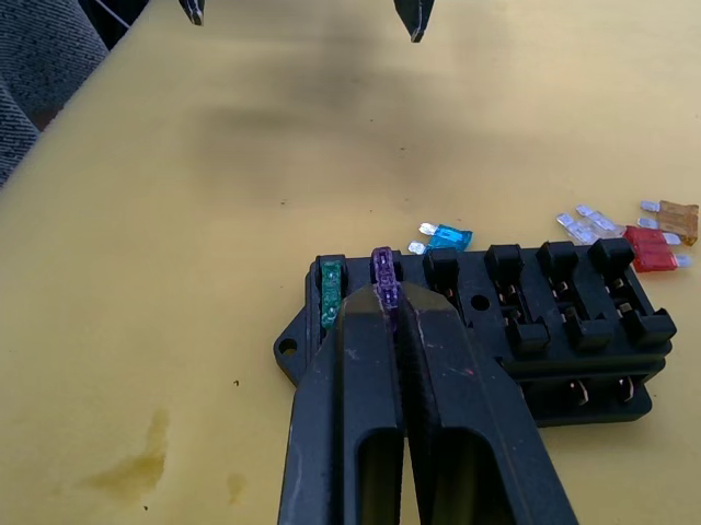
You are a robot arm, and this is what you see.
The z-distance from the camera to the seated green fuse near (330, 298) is 4.9 inches.
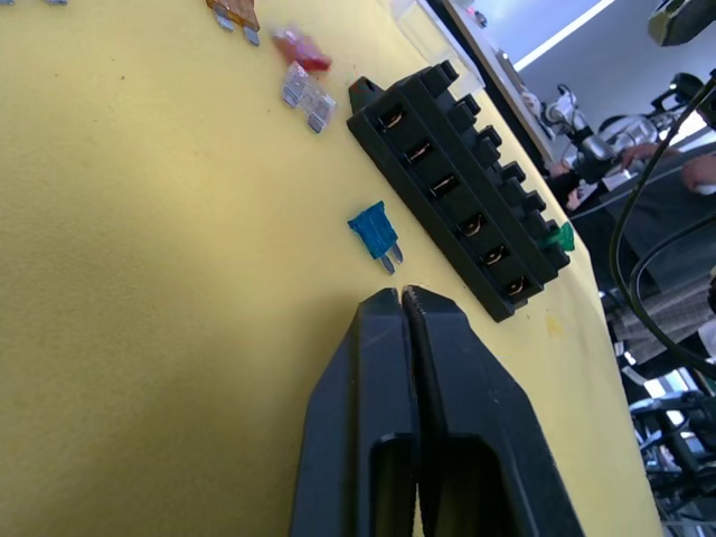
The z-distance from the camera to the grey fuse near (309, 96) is 5.3 inches.
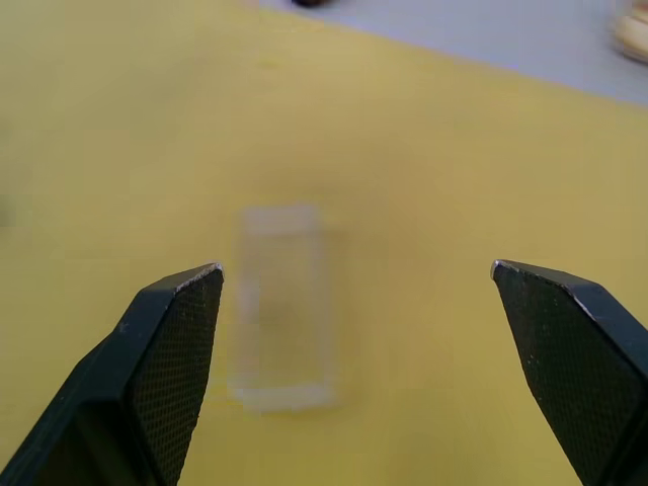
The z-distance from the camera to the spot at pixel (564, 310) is 2.9 inches.
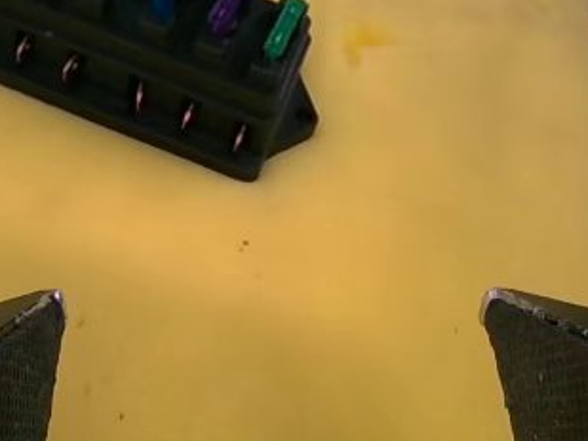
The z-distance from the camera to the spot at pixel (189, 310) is 6.9 inches.
